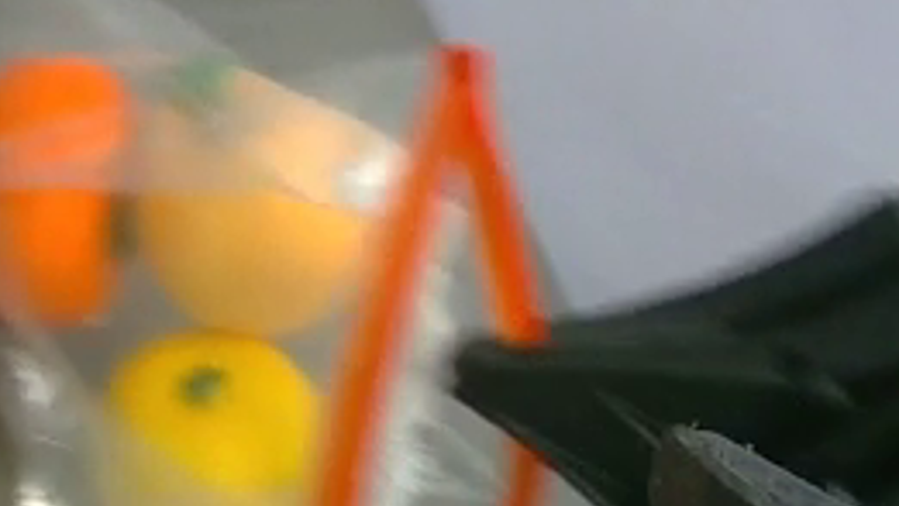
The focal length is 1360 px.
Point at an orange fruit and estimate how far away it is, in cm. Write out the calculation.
Position in the image: (36, 139)
Edge pixels: (16, 318), (41, 57)
Size in the image = sqrt((41 - 16)^2 + (318 - 57)^2) = 262 px
Actual size ≈ 7.8 cm
Depth = focal length * actual size / size in the image = 1360 * 7.8 / 262 = 40.5 cm
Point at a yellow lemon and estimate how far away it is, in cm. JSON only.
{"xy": [211, 407], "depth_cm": 40.6}
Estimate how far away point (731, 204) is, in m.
0.811
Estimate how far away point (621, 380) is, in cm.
33.1
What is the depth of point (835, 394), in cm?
31.9
